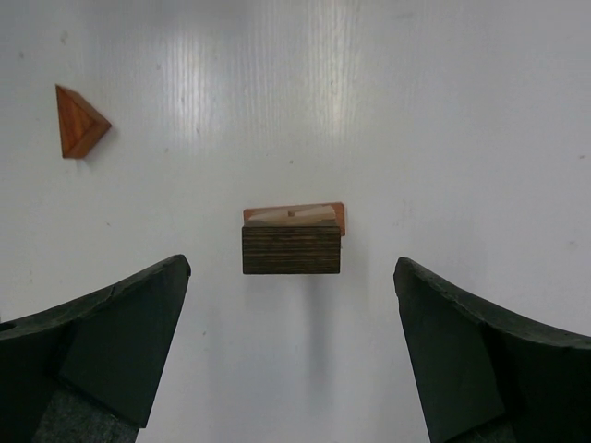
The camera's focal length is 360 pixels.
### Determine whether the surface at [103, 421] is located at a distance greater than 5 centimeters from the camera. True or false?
true

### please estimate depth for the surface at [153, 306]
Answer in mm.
117 millimeters

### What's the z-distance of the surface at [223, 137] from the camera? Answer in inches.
12.7 inches

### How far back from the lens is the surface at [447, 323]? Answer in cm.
9.4 centimeters

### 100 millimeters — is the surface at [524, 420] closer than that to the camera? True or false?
true

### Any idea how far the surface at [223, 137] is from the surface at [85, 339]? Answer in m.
0.263 meters

